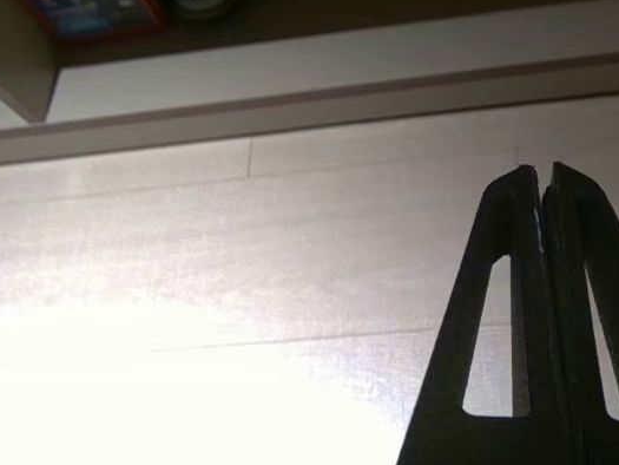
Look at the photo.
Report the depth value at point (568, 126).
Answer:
79.9 centimetres.
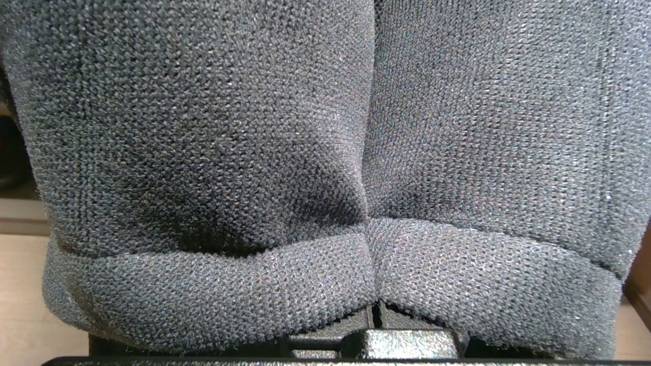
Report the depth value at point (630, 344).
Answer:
76.1 centimetres.
